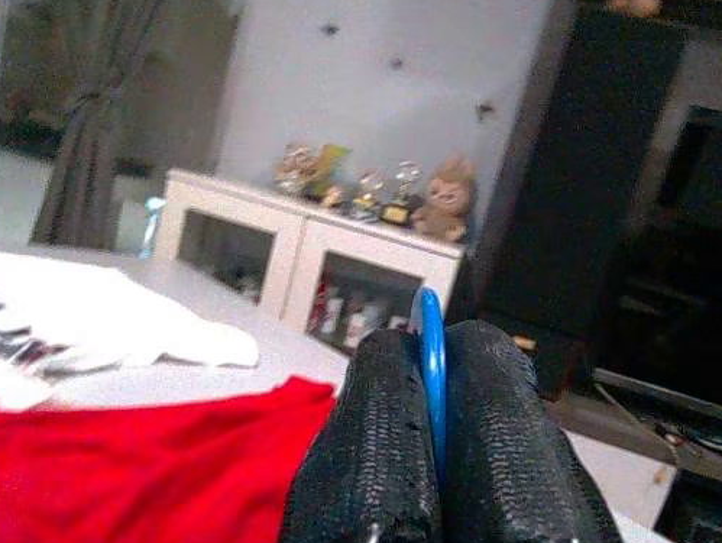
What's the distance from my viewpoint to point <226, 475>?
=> About 45.3 centimeters.
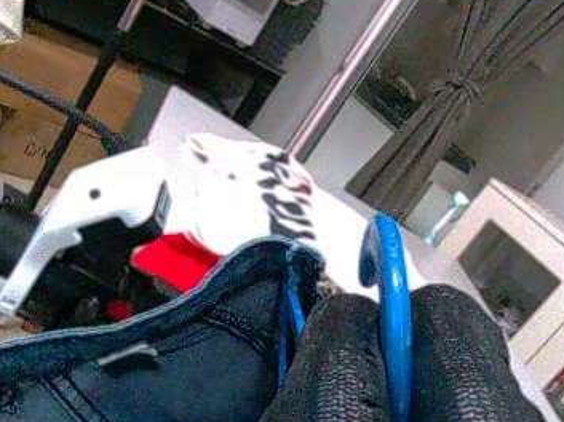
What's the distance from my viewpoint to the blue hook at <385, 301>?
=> About 7.7 centimeters.
